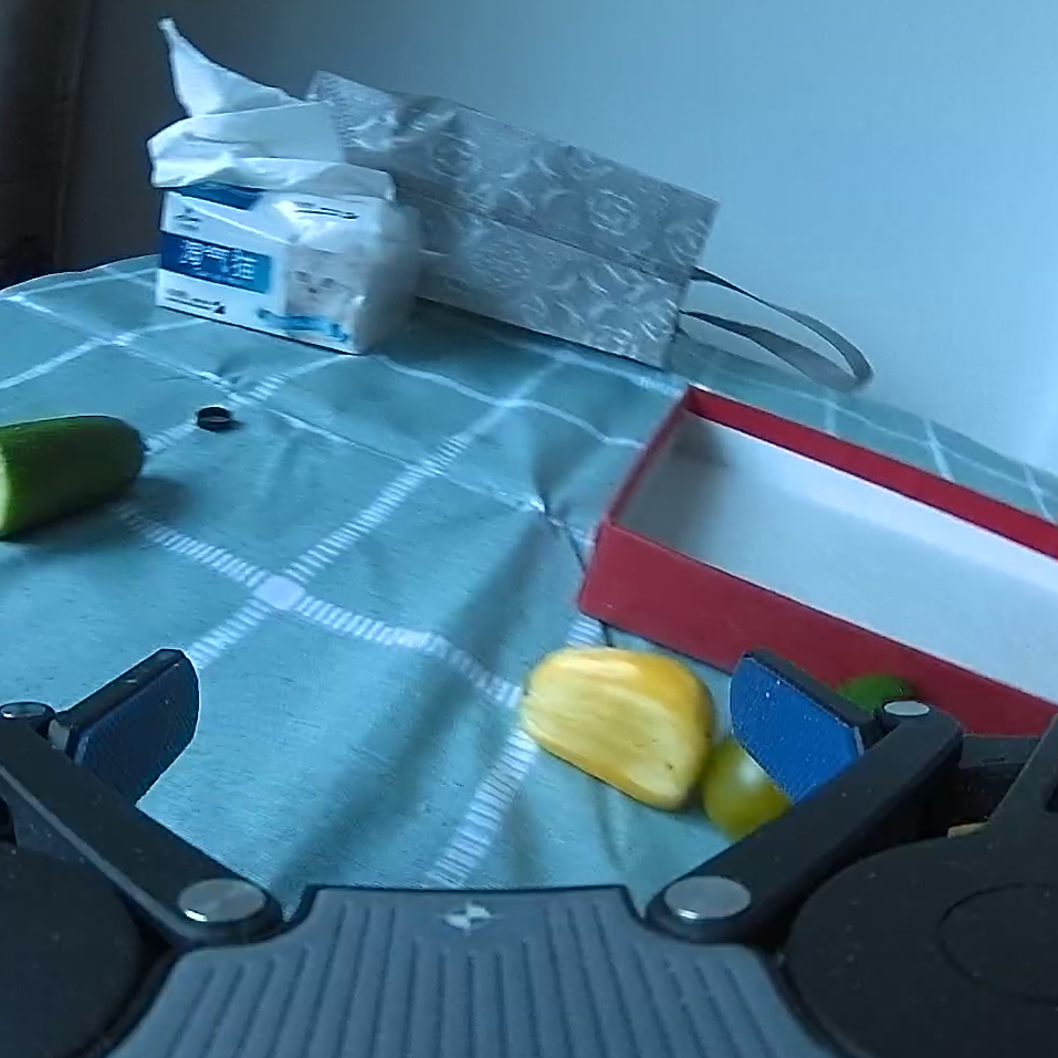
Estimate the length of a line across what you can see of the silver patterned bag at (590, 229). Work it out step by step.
Real size ≈ 12.0 cm
Edges: (553, 335), (615, 161)
Apparent size = √((615 − 553)² + (335 − 161)²) = 185 px
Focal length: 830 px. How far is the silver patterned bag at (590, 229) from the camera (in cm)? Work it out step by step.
Distance from the camera = focal length × real size / apparent size = 830 × 12.0 / 185 = 53.8 cm
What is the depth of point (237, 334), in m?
0.434
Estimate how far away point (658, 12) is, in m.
0.716
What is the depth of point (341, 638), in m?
0.236
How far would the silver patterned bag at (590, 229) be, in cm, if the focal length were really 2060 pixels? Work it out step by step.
Distance from the camera = focal length × real size / apparent size = 2060 × 12.0 / 185 = 133.6 cm
